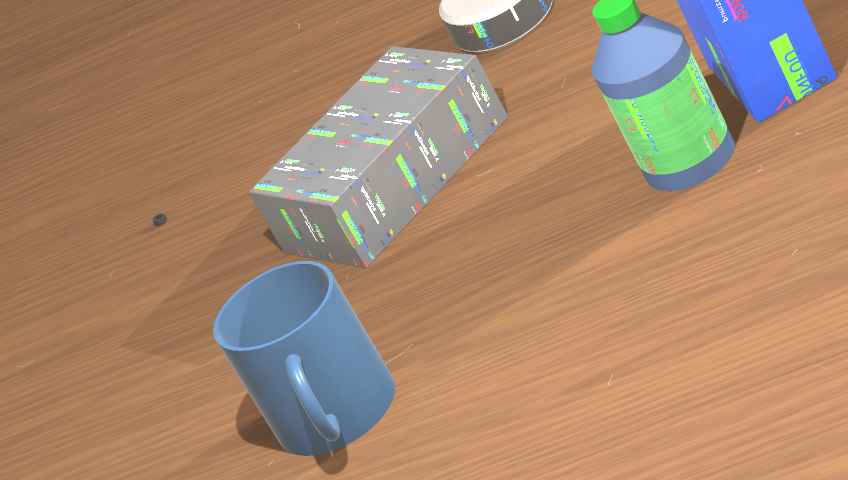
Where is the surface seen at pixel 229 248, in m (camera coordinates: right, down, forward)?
(-0.146, 0.006, 2.342)

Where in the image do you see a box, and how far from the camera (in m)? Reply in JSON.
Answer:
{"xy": [379, 155], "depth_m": 2.229}

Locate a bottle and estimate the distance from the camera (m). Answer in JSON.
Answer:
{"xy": [659, 97], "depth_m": 2.092}

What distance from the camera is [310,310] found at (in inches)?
83.17

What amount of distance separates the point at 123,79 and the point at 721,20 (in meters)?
0.700

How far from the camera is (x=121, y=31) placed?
2718 millimetres

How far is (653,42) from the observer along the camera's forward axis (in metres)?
2.086

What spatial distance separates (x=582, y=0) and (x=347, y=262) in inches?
12.19

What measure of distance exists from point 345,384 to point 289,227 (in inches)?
9.54

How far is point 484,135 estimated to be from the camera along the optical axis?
2.297 m

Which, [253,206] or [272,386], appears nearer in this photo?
[272,386]

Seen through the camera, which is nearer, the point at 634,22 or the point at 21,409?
the point at 634,22

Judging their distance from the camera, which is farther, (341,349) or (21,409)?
(21,409)

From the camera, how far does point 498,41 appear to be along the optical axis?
239.0cm

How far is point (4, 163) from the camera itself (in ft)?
8.588

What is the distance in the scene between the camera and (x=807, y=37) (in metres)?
2.136

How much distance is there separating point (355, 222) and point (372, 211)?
0.057 ft

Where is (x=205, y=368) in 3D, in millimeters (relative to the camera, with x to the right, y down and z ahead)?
(-156, 92, 2224)

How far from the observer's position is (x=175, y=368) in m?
2.242
